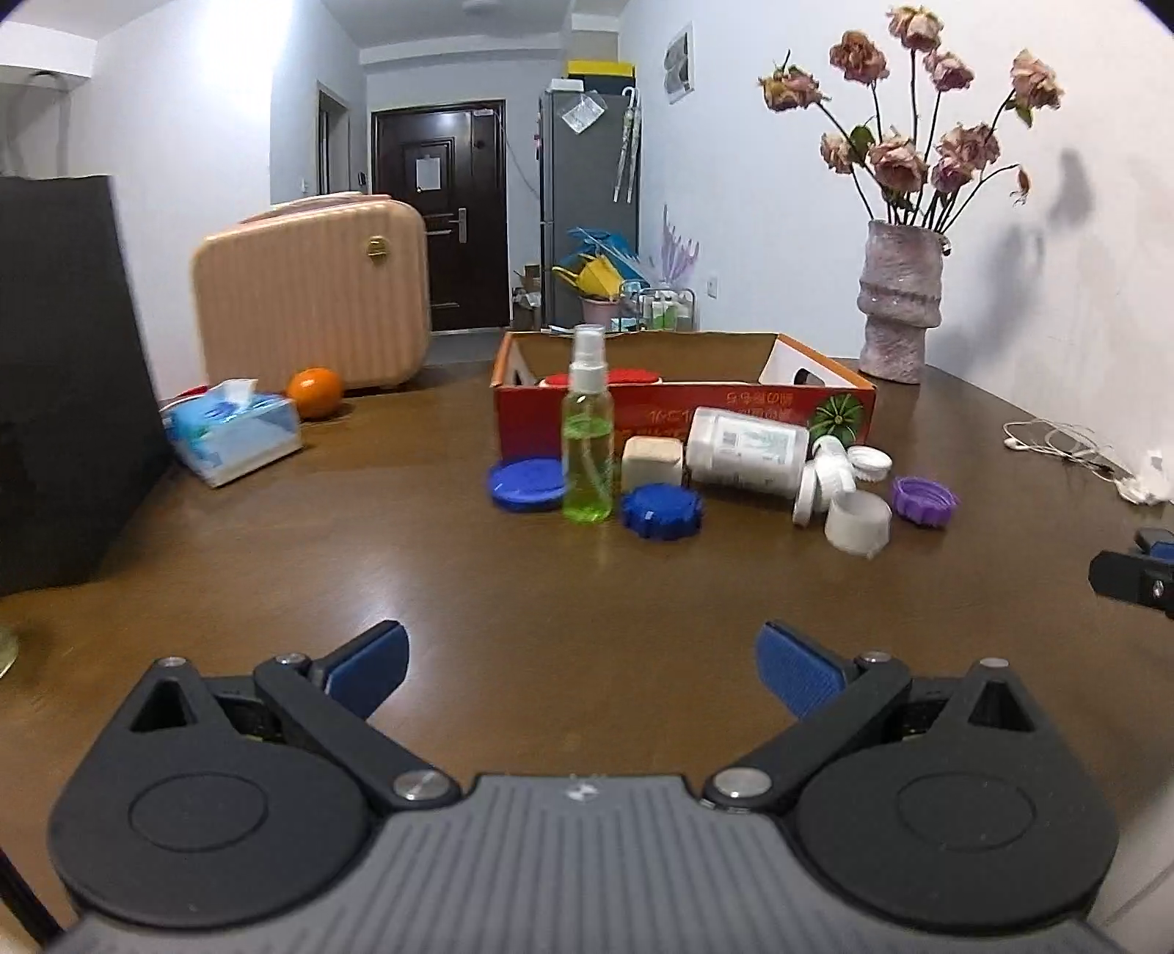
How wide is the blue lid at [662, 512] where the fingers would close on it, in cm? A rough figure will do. 5 centimetres
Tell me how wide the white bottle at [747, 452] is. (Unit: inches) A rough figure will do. 2 inches
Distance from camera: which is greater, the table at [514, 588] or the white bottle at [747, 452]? the white bottle
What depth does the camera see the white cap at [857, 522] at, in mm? 322 millimetres
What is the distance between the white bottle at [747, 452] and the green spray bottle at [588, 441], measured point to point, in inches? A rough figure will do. 4 inches
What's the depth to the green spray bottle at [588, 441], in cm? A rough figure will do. 34 centimetres
